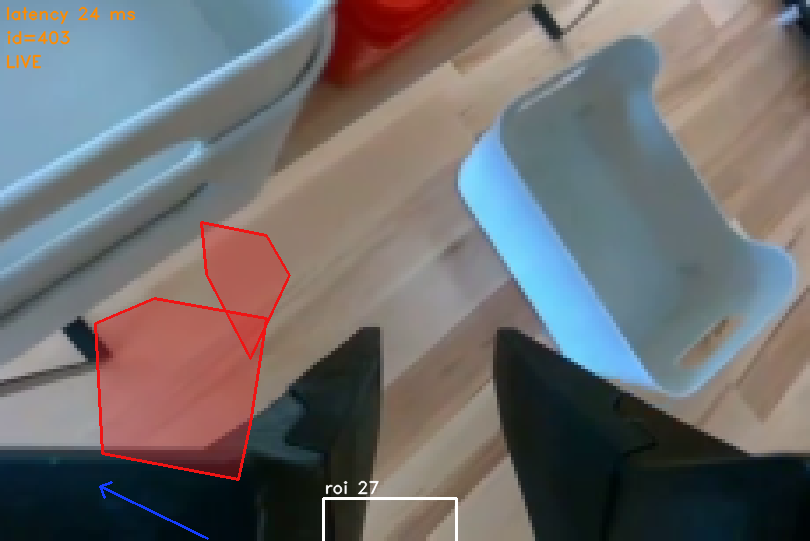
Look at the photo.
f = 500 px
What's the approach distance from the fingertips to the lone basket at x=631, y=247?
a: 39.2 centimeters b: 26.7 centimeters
b

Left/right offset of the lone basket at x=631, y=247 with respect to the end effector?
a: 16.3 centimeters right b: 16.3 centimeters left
a

